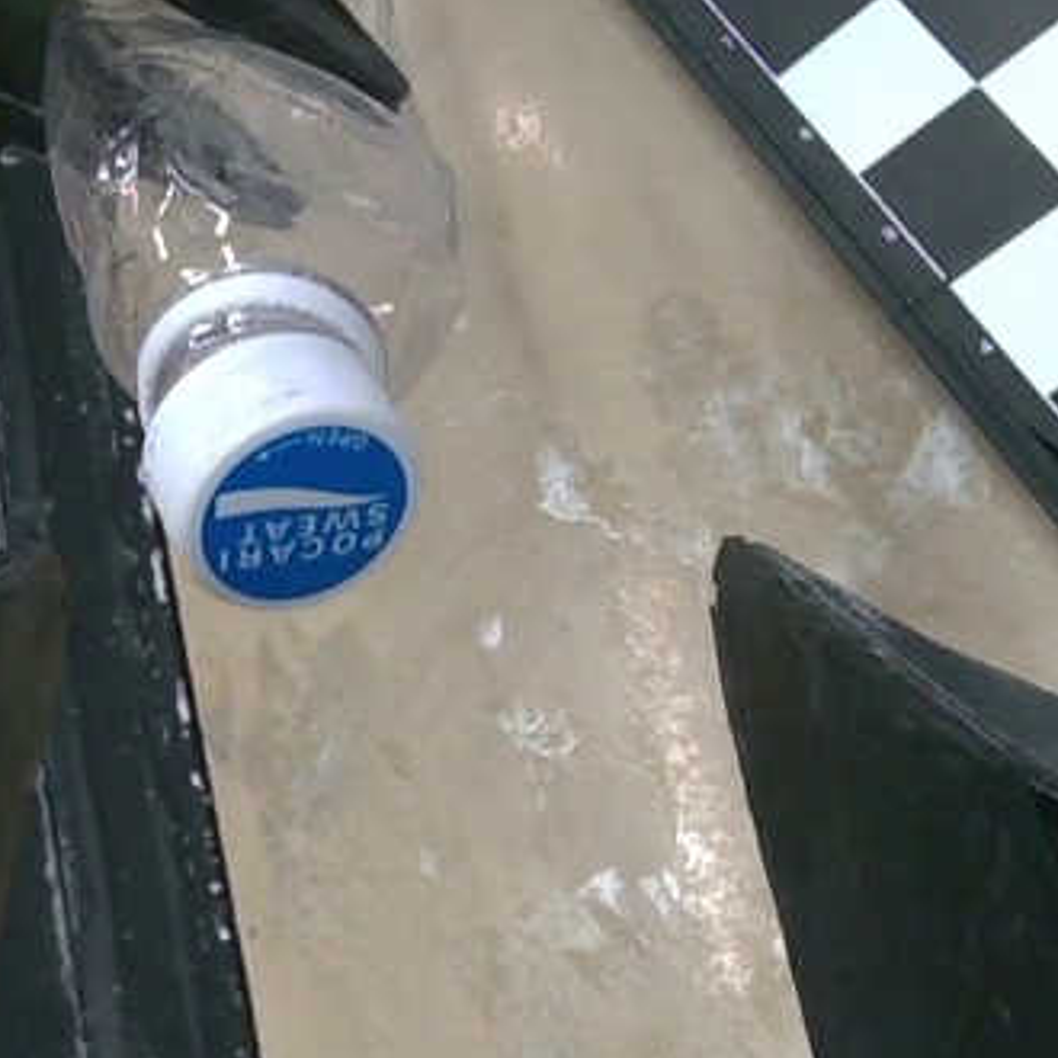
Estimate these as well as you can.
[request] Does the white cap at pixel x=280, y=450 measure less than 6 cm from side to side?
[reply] Yes
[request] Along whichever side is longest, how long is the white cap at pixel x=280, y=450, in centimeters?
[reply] 3.9 cm
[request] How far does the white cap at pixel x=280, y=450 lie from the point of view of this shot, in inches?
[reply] 5.3 in
